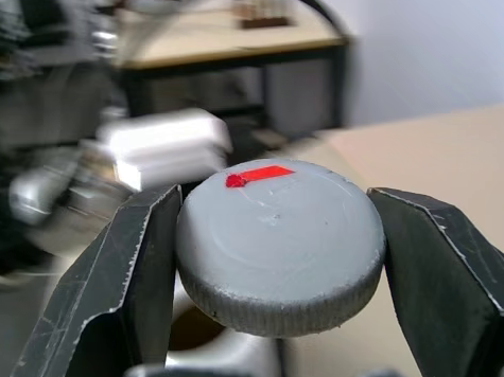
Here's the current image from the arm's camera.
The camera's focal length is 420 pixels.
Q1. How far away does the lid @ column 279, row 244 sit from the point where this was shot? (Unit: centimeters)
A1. 8.7 cm

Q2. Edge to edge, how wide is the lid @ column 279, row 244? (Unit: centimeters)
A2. 4.2 cm

